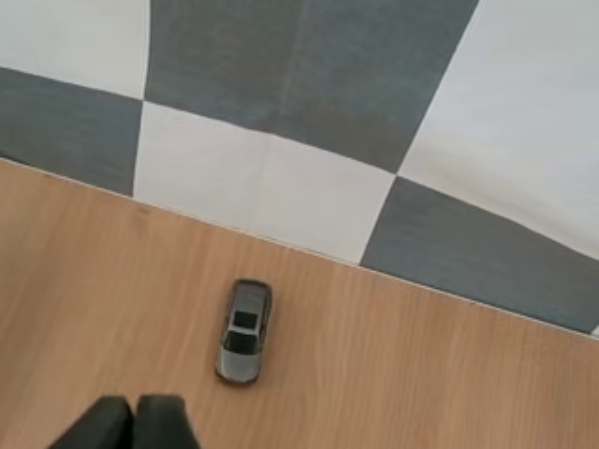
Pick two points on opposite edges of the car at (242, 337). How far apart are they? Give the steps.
Physical span ≈ 6.2 cm
Edges: (235, 381), (253, 280)
Span in the image = sqrt((253 - 235)^2 + (381 - 280)^2) = 103 px
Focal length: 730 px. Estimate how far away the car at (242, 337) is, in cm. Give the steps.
Depth = focal length * physical span / span in the image = 730 * 6.2 / 103 = 43.9 cm
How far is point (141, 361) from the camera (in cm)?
43.7
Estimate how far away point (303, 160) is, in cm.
43.6
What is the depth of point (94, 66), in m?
0.425
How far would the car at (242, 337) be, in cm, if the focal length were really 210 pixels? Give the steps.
Depth = focal length * physical span / span in the image = 210 * 6.2 / 103 = 12.6 cm
